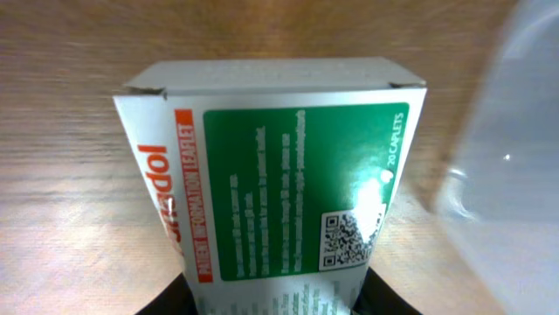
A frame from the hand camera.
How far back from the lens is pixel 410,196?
133mm
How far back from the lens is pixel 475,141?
122mm
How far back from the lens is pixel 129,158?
113mm
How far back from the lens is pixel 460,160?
126mm
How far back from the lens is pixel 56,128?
106mm
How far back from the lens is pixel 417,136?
119mm
